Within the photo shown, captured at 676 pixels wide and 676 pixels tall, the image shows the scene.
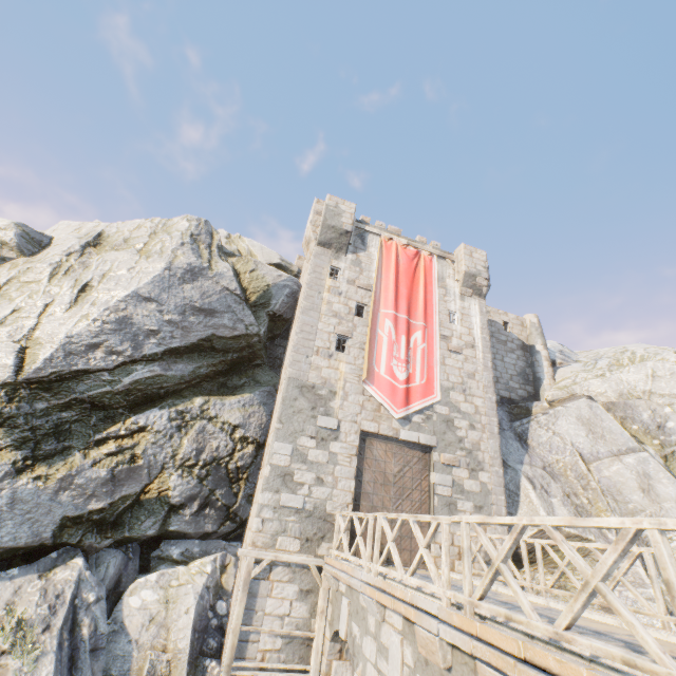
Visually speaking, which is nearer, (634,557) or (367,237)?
(634,557)

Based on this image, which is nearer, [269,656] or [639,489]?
[269,656]

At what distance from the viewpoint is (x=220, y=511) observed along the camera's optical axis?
1110 cm

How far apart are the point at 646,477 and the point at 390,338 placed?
11.9 metres

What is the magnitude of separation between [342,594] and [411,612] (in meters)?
4.15

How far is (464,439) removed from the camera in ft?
43.8

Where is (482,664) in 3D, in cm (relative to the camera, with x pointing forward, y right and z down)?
(397, 169, 384)

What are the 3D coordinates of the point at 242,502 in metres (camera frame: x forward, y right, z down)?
(11.58, -3.27, 5.63)

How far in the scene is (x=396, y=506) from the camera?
11633 millimetres

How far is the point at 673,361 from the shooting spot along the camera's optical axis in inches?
714

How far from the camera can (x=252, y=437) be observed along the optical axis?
12.4 metres

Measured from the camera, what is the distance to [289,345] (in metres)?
14.2

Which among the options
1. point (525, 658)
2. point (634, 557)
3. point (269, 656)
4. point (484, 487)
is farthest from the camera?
point (484, 487)

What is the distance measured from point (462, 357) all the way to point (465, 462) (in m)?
4.51

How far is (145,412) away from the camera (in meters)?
10.7

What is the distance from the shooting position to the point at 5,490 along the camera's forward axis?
8.20 m

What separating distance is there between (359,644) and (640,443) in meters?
15.7

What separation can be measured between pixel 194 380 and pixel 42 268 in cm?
694

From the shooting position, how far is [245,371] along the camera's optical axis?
14.1 meters

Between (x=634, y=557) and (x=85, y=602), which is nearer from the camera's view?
(x=634, y=557)

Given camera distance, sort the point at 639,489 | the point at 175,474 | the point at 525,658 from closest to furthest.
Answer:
the point at 525,658 → the point at 175,474 → the point at 639,489

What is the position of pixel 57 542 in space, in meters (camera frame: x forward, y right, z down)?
(8.61, -7.14, 5.21)

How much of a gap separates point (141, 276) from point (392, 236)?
11.3 meters
